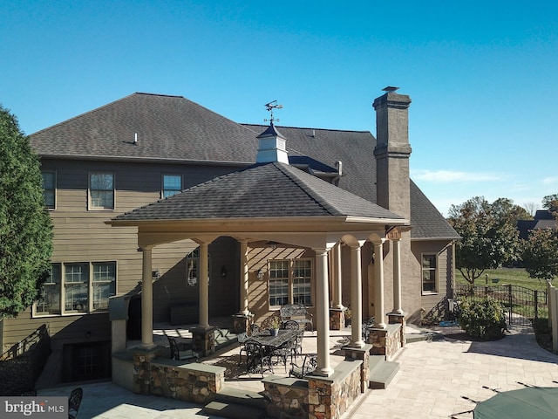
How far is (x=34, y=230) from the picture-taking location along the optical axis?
1059cm

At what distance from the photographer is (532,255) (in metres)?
18.2

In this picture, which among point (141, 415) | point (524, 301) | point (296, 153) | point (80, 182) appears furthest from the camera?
point (524, 301)

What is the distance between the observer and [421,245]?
1684 centimetres

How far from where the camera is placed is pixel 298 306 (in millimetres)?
14227

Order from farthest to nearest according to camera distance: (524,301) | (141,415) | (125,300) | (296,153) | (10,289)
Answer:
(524,301)
(296,153)
(125,300)
(10,289)
(141,415)

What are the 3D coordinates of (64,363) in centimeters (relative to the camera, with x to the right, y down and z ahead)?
(-737, 530, 1338)

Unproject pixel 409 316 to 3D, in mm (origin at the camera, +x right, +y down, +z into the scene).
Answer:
(5210, 4269, 15539)

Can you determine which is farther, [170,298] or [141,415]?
[170,298]

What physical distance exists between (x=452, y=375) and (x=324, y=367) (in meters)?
4.54

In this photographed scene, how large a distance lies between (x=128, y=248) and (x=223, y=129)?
6.36 m

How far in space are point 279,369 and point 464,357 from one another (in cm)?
578

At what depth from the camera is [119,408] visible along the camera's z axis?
8336 millimetres

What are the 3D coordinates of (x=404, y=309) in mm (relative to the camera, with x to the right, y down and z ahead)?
(4975, 3942, 15352)

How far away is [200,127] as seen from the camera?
16547mm

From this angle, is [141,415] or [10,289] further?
[10,289]

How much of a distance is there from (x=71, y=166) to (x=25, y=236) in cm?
390

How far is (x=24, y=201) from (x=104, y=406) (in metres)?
5.65

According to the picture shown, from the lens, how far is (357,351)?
899 centimetres

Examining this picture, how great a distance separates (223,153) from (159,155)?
2.45 metres

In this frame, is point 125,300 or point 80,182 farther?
point 80,182

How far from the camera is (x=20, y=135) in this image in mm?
11195

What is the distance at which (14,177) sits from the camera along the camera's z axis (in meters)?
10.0
